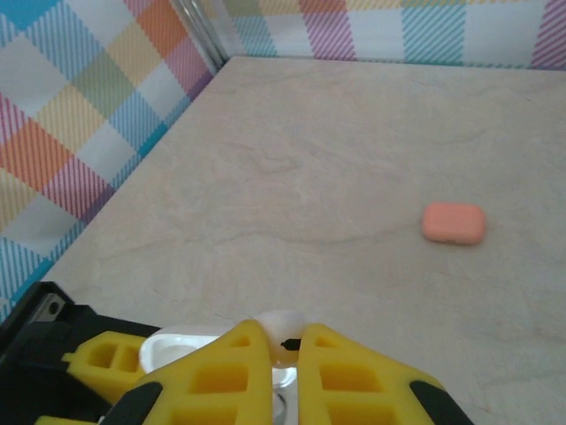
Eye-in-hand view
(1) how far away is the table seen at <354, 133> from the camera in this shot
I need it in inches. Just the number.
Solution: 20.0
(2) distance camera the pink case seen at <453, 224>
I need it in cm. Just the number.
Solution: 36.1
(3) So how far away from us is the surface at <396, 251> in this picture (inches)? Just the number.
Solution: 15.2
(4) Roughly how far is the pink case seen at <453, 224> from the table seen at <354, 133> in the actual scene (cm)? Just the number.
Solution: 20.9
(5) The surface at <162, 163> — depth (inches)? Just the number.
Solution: 25.0
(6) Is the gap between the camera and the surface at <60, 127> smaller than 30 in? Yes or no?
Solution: yes
